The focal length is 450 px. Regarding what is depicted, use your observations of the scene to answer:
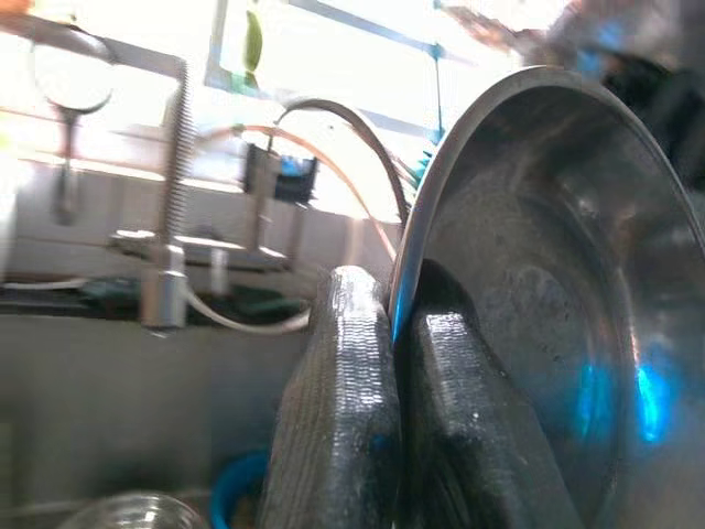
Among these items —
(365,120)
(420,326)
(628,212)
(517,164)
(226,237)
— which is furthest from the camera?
(226,237)

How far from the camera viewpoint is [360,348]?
6.5 centimetres

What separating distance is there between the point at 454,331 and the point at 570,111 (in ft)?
0.348

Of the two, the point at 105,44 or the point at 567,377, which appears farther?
the point at 105,44

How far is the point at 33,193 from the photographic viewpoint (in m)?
0.432

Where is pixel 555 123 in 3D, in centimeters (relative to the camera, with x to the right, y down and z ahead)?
(6.7, -4.6, 14.4)

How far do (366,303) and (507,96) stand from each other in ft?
0.221

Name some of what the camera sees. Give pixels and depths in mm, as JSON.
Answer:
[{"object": "faucet", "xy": [172, 220], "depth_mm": 279}]

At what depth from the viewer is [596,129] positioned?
152 millimetres

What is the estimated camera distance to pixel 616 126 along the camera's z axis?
152 millimetres

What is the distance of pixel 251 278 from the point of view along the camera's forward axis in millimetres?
505

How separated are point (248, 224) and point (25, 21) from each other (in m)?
0.270

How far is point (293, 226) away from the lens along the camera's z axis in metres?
0.507

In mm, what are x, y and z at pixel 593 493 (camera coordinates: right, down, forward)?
(91, 88, 164)

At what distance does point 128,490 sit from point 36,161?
363 mm

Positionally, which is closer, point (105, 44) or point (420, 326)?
point (420, 326)

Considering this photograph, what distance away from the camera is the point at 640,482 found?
0.165m

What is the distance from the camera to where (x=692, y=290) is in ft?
0.568
